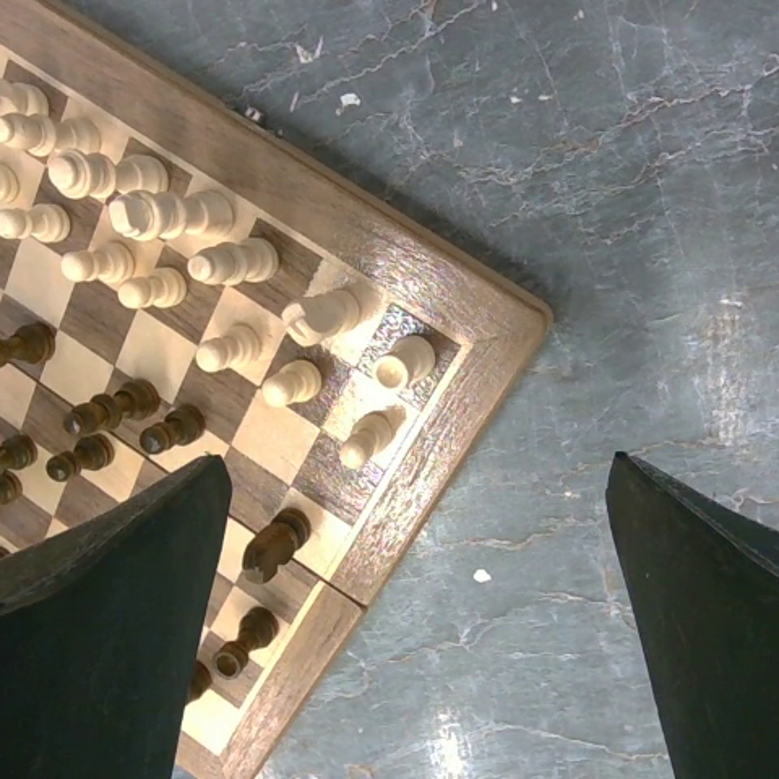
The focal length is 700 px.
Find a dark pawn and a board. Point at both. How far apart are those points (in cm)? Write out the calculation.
Dark pawn: at (258, 625), depth ≈ 30.3 cm
Board: at (344, 242), depth ≈ 25.9 cm
Offset across the image ≈ 16.2 cm
Depth offset = 30.3 - 25.9 = 4.4 cm
Distance = sqrt(offset across the image^2 + depth offset^2) = sqrt(16.2^2 + 4.4^2) = 16.8 cm
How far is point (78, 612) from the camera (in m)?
0.086
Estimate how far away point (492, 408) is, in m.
0.259
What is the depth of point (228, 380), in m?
0.285
